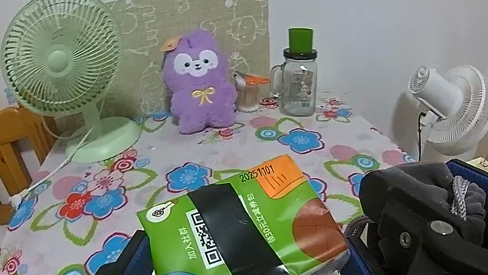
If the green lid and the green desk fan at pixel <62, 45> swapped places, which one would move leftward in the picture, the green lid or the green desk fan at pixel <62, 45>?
The green lid
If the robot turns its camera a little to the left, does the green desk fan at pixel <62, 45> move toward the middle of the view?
Yes
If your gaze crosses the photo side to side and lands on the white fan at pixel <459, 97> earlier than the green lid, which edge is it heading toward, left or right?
Left
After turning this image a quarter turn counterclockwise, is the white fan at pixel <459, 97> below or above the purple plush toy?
Above
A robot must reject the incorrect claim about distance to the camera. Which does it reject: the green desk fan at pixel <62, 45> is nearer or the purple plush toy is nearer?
The purple plush toy is nearer
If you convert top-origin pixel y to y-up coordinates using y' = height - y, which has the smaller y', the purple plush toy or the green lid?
The purple plush toy
